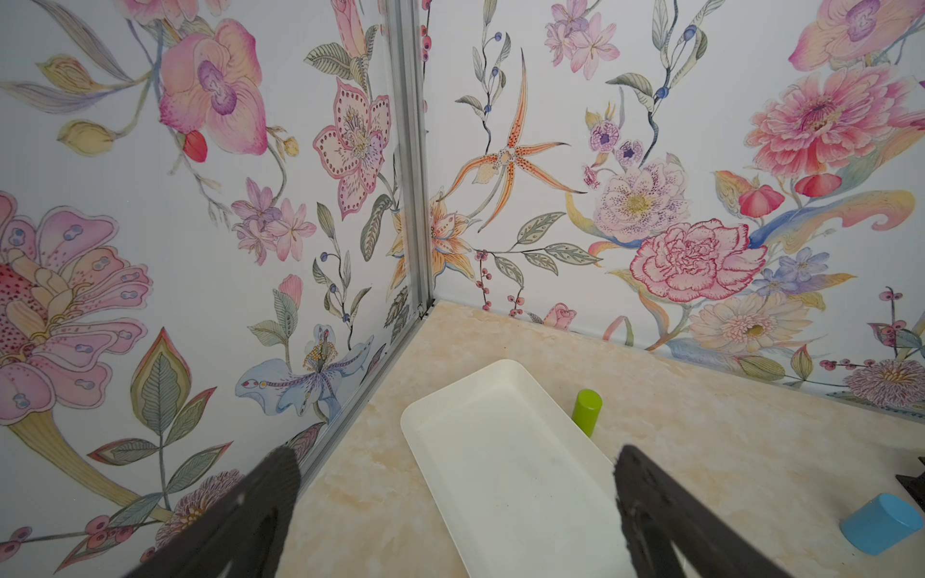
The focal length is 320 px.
(1) Please estimate how far the white tray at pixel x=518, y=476 lies ahead of the gripper tips along its pointing axis. In m, please.
Solution: 0.183 meters
(2) With 0.6 meters more along my pointing direction, would I still be short of the small green cylinder?
Solution: nope
(3) How far do the fingertips need to slide left or right to match up with the white tray in m?
Solution: right by 0.072 meters
(4) What is the vertical displacement of the white tray from the gripper axis in the gripper frame in m?
Solution: down by 0.280 meters
(5) In order to align with the small green cylinder, should the arm translate left or right?
Solution: right
